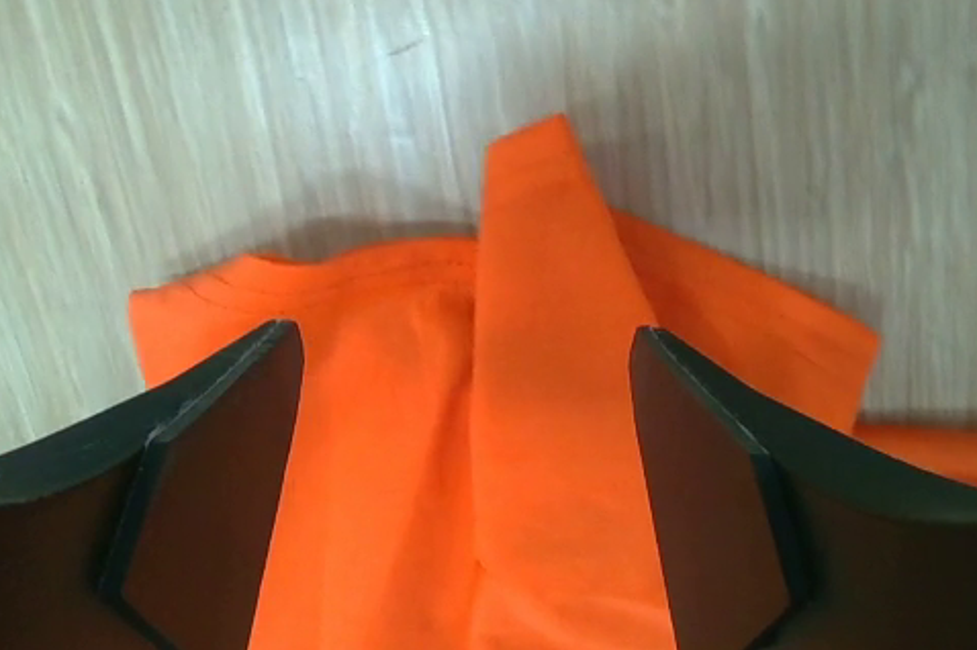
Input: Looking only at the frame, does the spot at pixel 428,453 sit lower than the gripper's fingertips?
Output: yes
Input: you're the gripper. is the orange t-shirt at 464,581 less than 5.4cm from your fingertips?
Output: no
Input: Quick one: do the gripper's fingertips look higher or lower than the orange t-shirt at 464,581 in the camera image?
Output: higher
